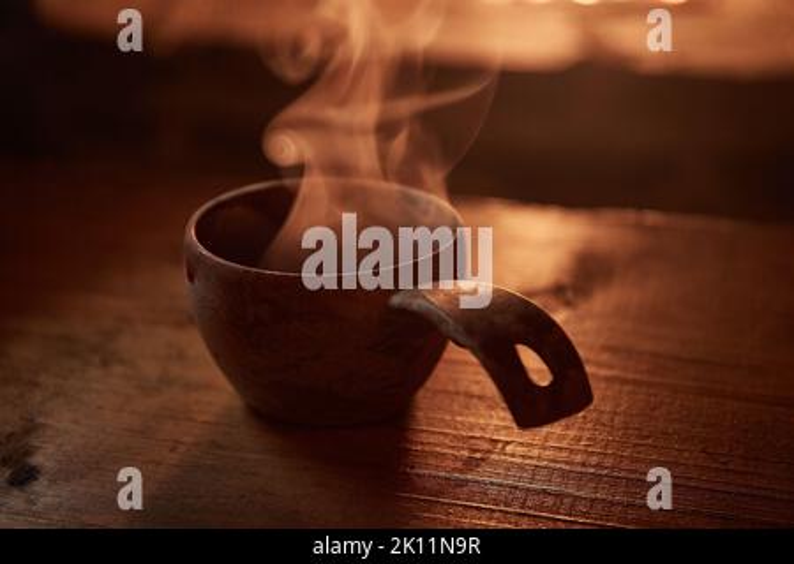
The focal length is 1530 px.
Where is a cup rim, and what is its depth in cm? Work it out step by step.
Position in the image: (281, 184)
Opposite edges: (186, 230), (447, 201)
Size in the image = sqrt((447 - 186)**2 + (230 - 201)**2) = 263 px
Actual size ~ 9.7 cm
Depth = focal length * actual size / size in the image = 1530 * 9.7 / 263 = 56.4 cm
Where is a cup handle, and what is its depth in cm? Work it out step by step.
Position in the image: (501, 351)
Opposite edges: (404, 289), (586, 406)
Size in the image = sqrt((586 - 404)**2 + (406 - 289)**2) = 216 px
Actual size ~ 6.7 cm
Depth = focal length * actual size / size in the image = 1530 * 6.7 / 216 = 47.5 cm
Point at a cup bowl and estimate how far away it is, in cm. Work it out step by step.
Position in the image: (300, 321)
Opposite edges: (191, 222), (406, 402)
Size in the image = sqrt((406 - 191)**2 + (402 - 222)**2) = 280 px
Actual size ~ 9.5 cm
Depth = focal length * actual size / size in the image = 1530 * 9.5 / 280 = 51.9 cm
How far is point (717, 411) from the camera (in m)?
0.552
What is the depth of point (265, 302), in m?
0.502
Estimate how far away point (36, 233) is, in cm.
70.5
